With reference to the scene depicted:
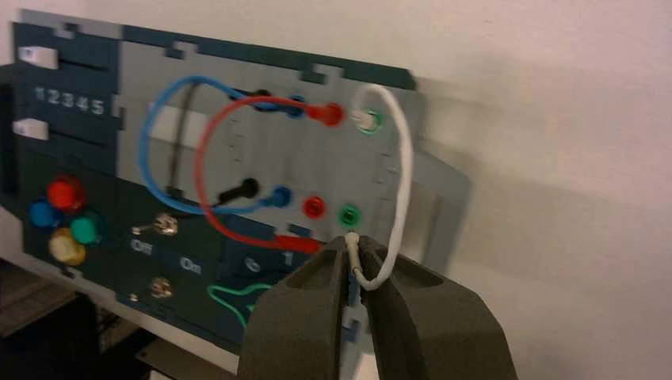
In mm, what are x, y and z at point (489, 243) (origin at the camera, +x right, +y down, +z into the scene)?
(87, 31, 189)

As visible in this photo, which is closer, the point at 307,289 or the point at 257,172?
the point at 307,289

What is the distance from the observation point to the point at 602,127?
0.163 metres

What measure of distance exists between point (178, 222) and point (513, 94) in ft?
0.759

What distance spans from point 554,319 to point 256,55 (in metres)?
0.230

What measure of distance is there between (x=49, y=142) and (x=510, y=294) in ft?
1.170

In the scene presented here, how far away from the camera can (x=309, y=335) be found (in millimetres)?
70

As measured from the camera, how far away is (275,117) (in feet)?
0.681

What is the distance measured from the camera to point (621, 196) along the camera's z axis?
165mm

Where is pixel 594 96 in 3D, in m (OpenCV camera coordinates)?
(0.126, -0.044, 0.162)

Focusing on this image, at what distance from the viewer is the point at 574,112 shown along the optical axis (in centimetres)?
16.5

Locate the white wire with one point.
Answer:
(404,182)

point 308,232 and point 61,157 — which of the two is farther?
point 61,157

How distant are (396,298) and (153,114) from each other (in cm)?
22.2

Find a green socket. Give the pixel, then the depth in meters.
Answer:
(368, 120), 0.189 meters

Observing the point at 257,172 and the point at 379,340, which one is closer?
the point at 379,340

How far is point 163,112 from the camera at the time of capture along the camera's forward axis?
0.234 metres

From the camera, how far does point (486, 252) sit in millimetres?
190

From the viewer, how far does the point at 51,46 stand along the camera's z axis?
253 millimetres
